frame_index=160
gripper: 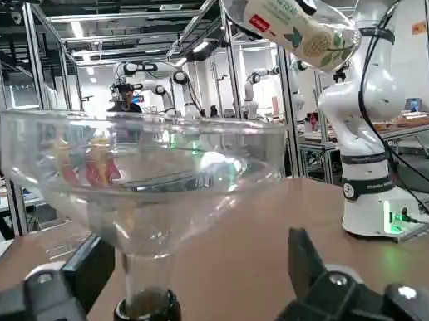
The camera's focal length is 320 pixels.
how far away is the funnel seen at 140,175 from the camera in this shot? 10.7cm
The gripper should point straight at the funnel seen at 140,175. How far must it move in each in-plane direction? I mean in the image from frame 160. left by 1.7cm, up by 4.1cm
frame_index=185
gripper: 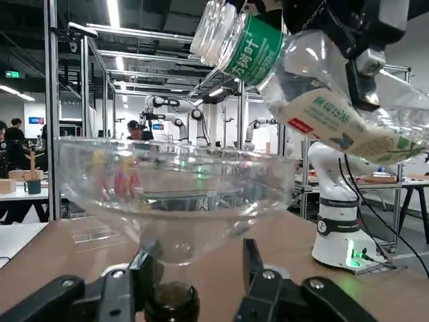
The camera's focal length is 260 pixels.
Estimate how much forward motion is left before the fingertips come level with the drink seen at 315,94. 4.4cm
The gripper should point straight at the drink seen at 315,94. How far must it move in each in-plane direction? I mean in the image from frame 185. right by 7.9cm, up by 9.7cm
